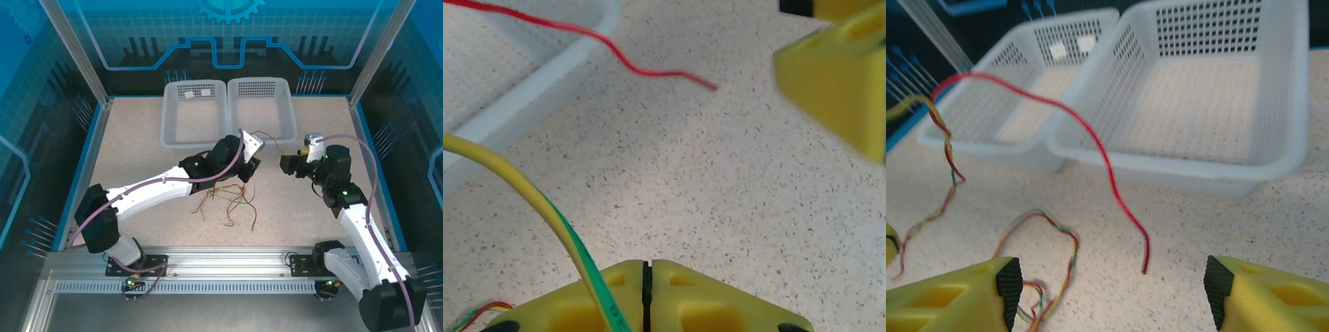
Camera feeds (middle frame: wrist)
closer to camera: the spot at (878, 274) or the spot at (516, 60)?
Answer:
Should be the spot at (878, 274).
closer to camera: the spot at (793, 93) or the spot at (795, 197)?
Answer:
Should be the spot at (793, 93).
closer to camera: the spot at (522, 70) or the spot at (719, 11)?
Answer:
Should be the spot at (522, 70).
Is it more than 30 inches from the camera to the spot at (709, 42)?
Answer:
no
